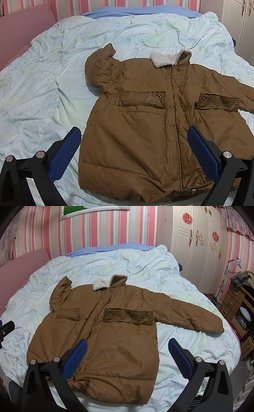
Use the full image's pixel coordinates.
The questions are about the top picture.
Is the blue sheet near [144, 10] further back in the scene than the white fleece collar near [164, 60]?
Yes.
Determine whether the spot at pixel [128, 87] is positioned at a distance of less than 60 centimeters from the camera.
Yes.
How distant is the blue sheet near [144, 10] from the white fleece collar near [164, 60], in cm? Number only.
79.0
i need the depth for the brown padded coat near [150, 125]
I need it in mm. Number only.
311
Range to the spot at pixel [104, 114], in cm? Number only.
36.4
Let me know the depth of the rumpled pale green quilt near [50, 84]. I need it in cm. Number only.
56.8
